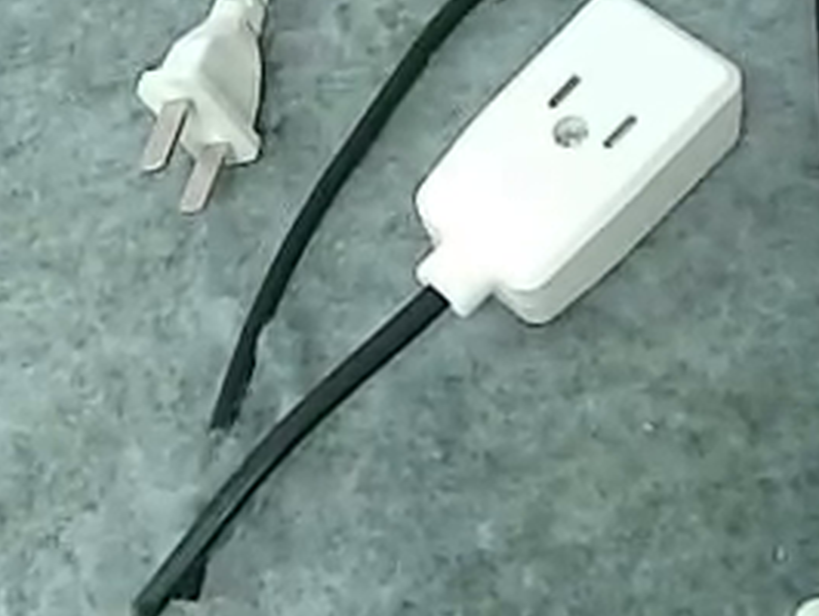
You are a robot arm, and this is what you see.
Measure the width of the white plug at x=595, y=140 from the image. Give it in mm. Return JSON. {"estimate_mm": 33}
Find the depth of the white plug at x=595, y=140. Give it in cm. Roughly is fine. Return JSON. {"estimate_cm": 22}
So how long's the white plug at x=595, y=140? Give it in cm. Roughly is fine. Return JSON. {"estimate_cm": 6}
